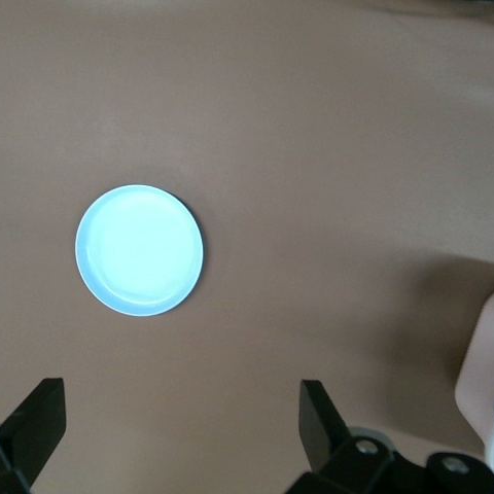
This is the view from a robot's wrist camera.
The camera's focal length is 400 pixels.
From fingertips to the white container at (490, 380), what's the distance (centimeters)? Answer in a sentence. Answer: It measures 43.7 cm.
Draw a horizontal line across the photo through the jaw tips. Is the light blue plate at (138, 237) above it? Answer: Yes.
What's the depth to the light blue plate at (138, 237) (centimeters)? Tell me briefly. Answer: Roughly 57.1 cm from the viewpoint.
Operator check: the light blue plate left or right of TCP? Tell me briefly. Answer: The light blue plate? left.
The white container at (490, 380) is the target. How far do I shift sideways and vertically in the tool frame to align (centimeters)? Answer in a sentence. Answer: To center the white container at (490, 380) on the tool axis, the gripper moves 32.7 cm right and 10.6 cm down.
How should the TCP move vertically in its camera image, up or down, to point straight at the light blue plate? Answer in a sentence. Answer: Shift up, then it points at the light blue plate.
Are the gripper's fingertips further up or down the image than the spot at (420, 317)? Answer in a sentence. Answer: In the image, the gripper's fingertips appear further down.
